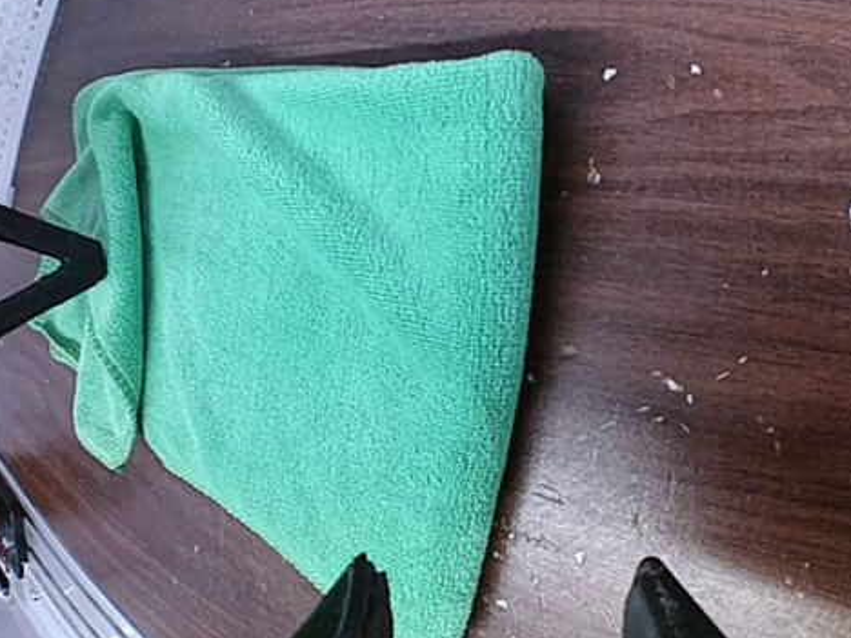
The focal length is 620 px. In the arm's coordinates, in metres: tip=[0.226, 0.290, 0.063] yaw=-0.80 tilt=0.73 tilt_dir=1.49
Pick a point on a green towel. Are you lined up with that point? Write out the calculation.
Green towel: at (306, 319)
Where the gripper would land if it went straight down: (616, 507)
Offset right in the image ≈ -0.084 m
Offset up in the image ≈ 0.047 m
Image right, in the arm's axes = (cos(yaw), sin(yaw)) = (cos(-0.80), sin(-0.80)) = (0.697, -0.717)
Image up, in the arm's axes = (-sin(yaw), cos(yaw)) = (0.717, 0.697)
Move = offset right × image right + offset up × image up = -0.084 × (0.697, -0.717) + 0.047 × (0.717, 0.697) = (-0.025, 0.093) m
Target = tip + move = (0.226, 0.290) + (-0.025, 0.093) = (0.201, 0.383) m
Length of the move = √((-0.025)² + 0.093²) = 0.096 m
Lined up (within 0.02 m)? 0.096 ≥ 0.02, so no
